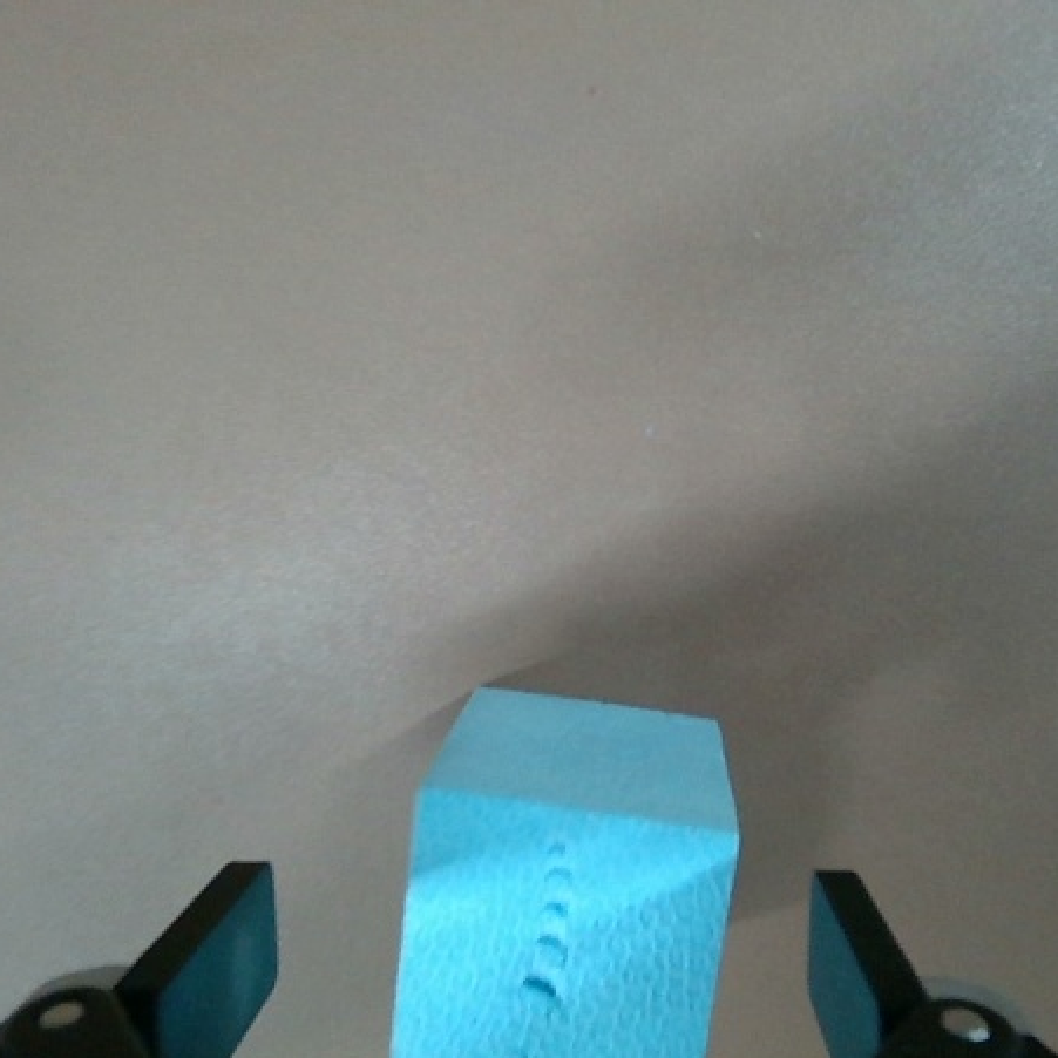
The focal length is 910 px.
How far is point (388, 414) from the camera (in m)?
0.214
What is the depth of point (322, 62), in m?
0.202
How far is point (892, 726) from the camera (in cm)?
22.0
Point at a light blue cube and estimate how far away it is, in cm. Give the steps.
Position in the image: (575, 845)
Edges: (410, 874), (723, 924)
Size in pixels = sqrt((723 - 410)**2 + (924 - 874)**2) = 317 px
True size ~ 5.8 cm
Depth = focal length * true size / size in pixels = 910 * 5.8 / 317 = 16.6 cm
